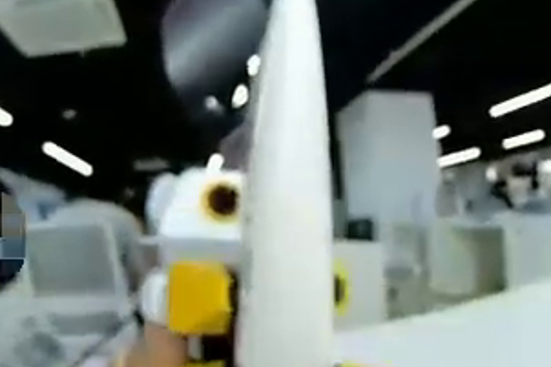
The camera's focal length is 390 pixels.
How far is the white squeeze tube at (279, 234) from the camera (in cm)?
10.2
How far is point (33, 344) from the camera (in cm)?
75.9
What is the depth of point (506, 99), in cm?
464.5
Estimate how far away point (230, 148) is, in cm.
104.0
